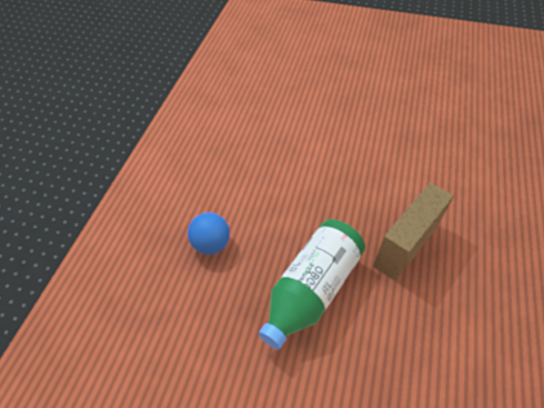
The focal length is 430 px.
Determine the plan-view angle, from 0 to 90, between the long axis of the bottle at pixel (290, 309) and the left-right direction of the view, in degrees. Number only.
55
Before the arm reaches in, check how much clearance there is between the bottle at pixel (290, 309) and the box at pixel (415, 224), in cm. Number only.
1.6
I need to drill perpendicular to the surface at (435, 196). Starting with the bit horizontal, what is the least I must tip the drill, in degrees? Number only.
90
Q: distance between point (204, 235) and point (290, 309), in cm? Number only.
15.1
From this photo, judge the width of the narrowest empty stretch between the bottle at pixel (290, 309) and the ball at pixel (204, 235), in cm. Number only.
9.2
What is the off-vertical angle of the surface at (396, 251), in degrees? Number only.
1
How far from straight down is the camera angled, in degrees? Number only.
38
